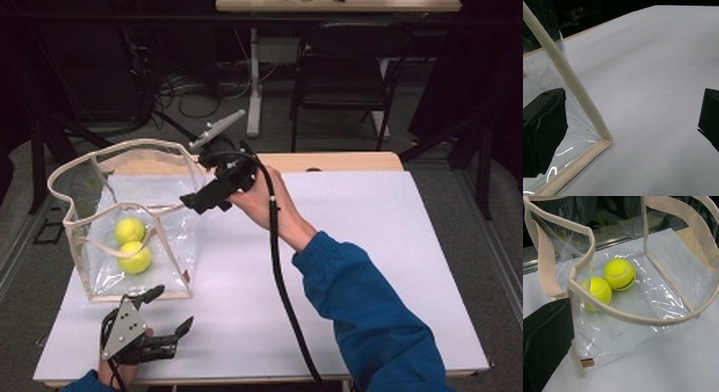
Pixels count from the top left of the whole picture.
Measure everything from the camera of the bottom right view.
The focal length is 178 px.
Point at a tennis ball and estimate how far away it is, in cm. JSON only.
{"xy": [620, 274], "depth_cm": 35.5}
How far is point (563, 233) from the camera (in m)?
0.250
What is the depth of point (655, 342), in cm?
33.4
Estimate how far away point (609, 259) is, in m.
0.437
